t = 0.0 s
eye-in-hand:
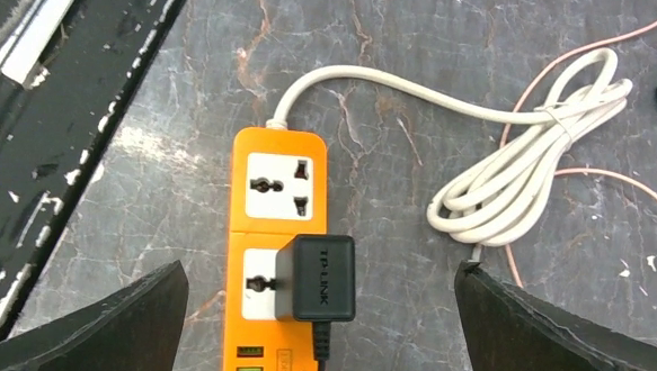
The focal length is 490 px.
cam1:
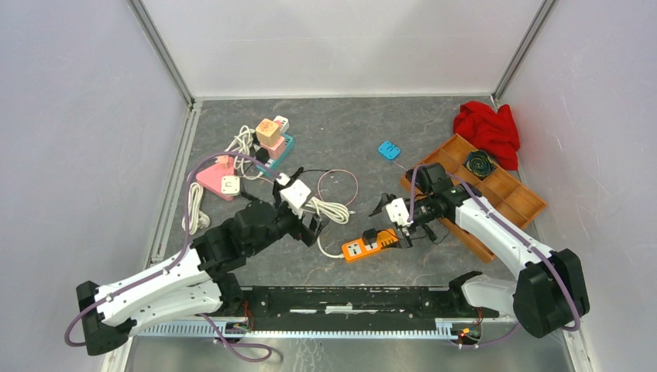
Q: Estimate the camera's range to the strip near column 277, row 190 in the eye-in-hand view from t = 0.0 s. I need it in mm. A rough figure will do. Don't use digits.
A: Two hundred forty-eight millimetres.
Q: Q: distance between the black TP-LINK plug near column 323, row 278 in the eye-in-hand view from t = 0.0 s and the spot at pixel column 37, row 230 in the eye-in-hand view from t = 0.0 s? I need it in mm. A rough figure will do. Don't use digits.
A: One hundred fifty-four millimetres.
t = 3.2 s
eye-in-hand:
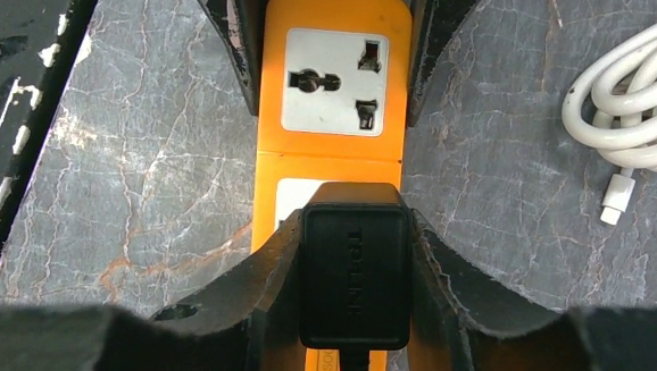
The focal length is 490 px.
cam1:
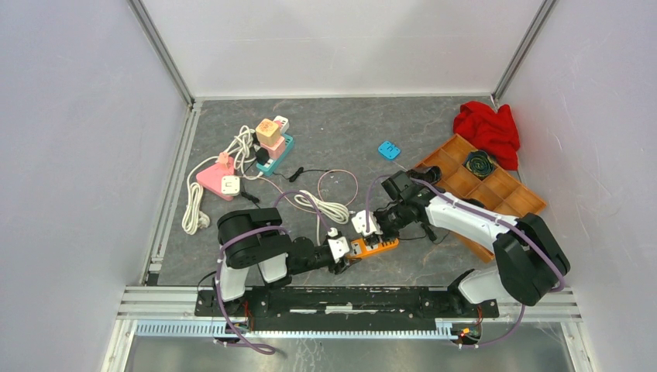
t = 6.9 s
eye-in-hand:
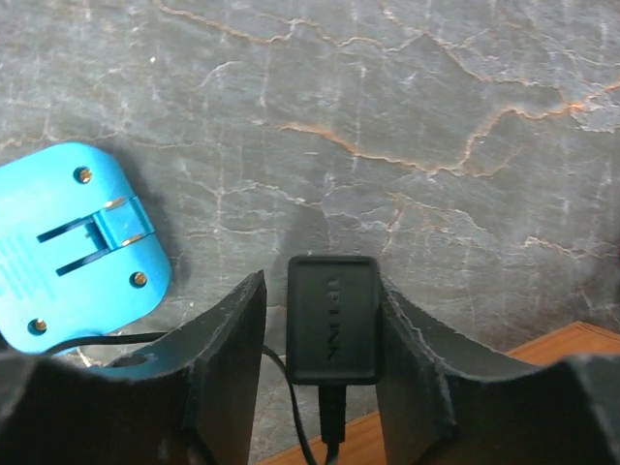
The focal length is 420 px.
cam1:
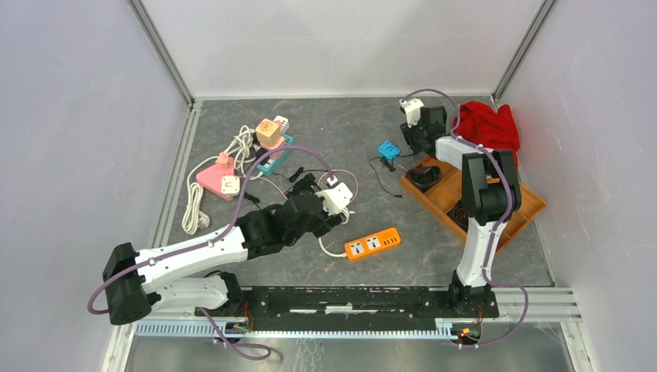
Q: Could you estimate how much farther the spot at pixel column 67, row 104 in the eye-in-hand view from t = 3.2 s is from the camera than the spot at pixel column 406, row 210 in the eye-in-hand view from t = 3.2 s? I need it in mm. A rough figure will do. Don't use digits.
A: Seventy millimetres.
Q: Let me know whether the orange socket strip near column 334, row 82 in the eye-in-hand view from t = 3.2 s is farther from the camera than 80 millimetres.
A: Yes.
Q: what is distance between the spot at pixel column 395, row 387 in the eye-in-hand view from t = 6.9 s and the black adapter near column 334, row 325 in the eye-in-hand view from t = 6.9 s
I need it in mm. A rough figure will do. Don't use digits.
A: Thirty-two millimetres.
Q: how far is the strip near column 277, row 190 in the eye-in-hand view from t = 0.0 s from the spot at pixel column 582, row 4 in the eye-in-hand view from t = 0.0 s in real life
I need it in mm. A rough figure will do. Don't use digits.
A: Two hundred ninety-three millimetres.
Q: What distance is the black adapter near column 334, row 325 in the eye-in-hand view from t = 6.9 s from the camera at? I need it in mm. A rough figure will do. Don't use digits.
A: One hundred twenty-one millimetres.
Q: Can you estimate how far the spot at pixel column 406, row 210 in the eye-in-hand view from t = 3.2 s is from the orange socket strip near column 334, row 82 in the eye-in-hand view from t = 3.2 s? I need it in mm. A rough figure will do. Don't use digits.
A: Sixty millimetres.
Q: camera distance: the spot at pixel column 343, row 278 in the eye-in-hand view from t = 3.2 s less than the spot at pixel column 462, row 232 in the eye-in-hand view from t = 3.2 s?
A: Yes.
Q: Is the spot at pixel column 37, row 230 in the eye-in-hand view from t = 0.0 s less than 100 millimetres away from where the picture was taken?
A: No.
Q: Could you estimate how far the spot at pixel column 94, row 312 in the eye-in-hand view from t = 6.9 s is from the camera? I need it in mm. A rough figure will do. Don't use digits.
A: One hundred forty-four millimetres.
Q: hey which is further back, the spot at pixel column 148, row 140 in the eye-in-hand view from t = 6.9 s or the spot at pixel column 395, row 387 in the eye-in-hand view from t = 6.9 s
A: The spot at pixel column 148, row 140 in the eye-in-hand view from t = 6.9 s.
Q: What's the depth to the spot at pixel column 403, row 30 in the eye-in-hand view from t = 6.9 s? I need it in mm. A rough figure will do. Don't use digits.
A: One hundred seventy-four millimetres.
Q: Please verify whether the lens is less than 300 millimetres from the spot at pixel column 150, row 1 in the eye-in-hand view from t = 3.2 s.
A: Yes.
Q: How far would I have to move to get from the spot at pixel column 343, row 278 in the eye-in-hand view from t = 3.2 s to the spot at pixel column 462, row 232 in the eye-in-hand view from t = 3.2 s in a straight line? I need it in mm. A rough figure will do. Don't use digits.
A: Ninety-seven millimetres.
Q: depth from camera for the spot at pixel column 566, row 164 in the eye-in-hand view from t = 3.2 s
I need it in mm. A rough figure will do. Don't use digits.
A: One hundred ninety-nine millimetres.
